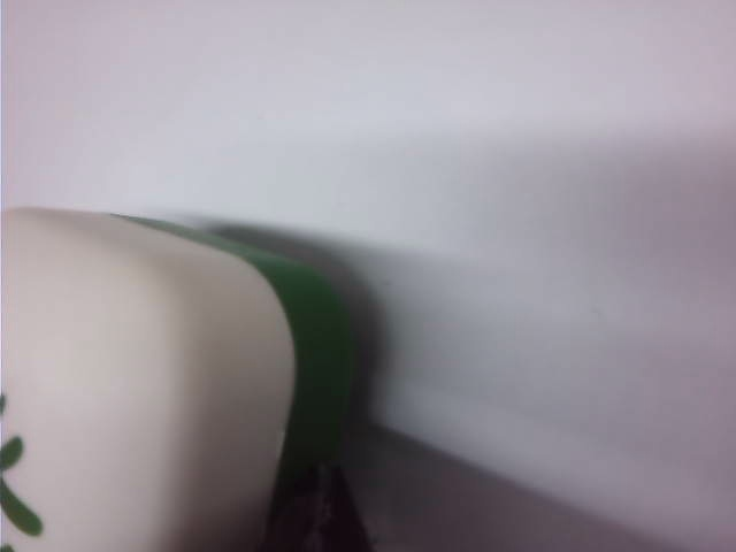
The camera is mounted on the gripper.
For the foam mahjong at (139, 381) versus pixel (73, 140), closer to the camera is the foam mahjong at (139, 381).
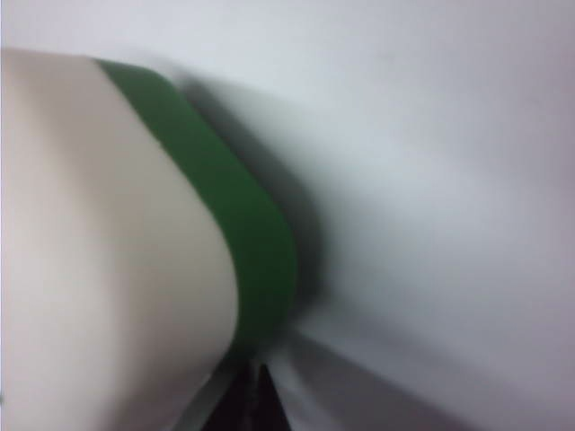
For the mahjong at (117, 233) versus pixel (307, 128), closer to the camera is the mahjong at (117, 233).
